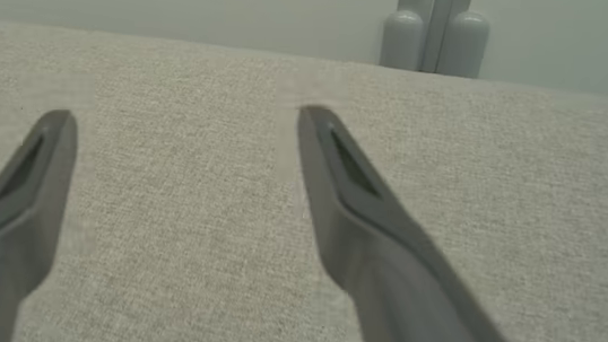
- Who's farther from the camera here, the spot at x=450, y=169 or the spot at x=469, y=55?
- the spot at x=469, y=55
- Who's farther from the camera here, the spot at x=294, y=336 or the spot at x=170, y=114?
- the spot at x=170, y=114
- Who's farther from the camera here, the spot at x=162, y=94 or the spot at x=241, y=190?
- the spot at x=162, y=94
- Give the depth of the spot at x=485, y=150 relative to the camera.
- 27.9 cm
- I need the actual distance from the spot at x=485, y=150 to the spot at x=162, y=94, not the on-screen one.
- 15.9 cm
